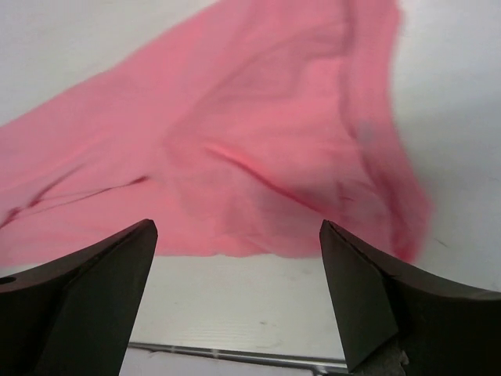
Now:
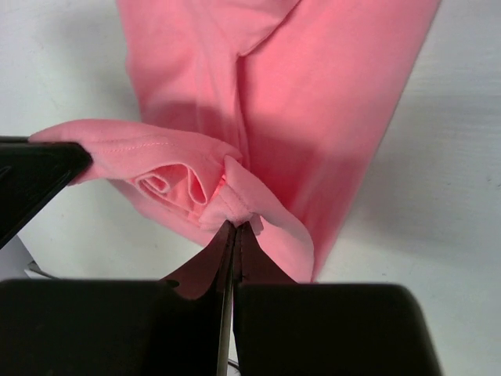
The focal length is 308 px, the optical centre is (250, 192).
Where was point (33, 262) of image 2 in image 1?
out of view
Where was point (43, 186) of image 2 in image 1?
moved
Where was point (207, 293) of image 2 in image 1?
on the gripper
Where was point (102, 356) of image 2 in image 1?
on the gripper
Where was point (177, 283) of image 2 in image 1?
on the gripper
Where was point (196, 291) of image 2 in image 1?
on the gripper
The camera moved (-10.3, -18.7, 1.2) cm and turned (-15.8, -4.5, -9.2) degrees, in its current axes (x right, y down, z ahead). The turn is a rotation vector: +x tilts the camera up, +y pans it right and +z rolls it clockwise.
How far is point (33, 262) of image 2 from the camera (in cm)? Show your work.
Same point in image 1: out of view, so can't triangulate
Estimated depth ≈ 71.5 cm
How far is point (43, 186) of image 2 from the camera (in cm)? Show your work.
Same point in image 1: it moved, so can't triangulate
Estimated depth ≈ 16.4 cm
